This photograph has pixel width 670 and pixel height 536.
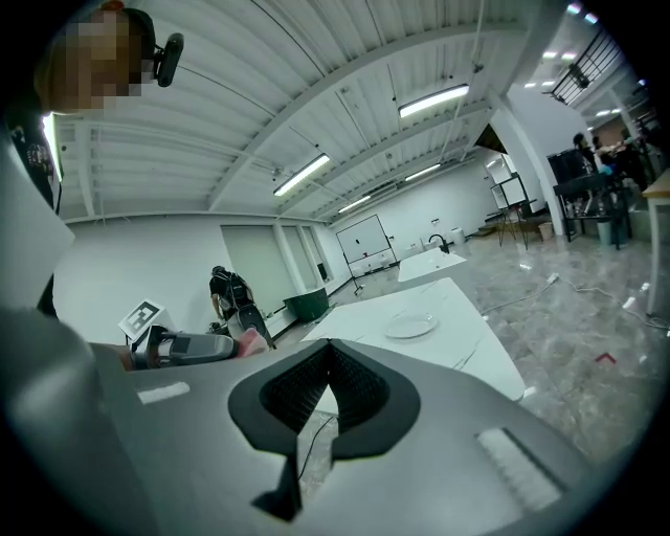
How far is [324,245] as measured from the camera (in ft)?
16.755

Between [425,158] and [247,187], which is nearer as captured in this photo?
[247,187]

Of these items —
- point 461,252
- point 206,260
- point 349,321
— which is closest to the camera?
point 349,321

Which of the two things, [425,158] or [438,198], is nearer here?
[425,158]

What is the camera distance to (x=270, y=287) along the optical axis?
3566 mm

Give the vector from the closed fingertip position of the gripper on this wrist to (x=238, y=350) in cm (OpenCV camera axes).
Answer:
(-10.3, 4.6, 4.5)

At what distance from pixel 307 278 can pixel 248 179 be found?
10.055 feet

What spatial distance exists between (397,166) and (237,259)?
16.318 ft

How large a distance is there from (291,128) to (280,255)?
10.001ft

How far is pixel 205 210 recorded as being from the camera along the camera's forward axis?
2.319 metres

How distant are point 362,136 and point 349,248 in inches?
106.17

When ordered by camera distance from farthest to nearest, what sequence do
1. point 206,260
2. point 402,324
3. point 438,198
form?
point 438,198 > point 206,260 > point 402,324

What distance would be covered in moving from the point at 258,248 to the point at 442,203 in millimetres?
5704

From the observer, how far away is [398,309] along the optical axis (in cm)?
65.7

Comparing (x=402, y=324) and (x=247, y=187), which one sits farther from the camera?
(x=247, y=187)

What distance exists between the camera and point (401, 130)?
247.5 cm

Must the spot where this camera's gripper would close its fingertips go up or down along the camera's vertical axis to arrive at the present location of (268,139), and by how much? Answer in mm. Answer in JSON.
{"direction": "up", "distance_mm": 1589}

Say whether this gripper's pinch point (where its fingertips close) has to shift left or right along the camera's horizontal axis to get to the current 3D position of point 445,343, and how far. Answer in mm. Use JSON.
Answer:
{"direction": "right", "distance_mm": 291}

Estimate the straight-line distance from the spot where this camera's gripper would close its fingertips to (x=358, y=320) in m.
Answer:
0.657

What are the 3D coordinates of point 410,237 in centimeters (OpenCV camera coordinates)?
(261.1, -91.8, 506.6)

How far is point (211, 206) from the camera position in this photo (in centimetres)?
231.3

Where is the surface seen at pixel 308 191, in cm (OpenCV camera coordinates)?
(-64.5, -178.5, 364.0)

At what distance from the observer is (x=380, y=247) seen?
396.7 cm

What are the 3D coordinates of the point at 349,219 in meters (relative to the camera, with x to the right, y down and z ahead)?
(0.483, -1.493, 5.157)

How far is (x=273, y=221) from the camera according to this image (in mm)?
4143

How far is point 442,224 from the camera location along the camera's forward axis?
15.085 feet

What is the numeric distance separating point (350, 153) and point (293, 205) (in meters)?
1.892
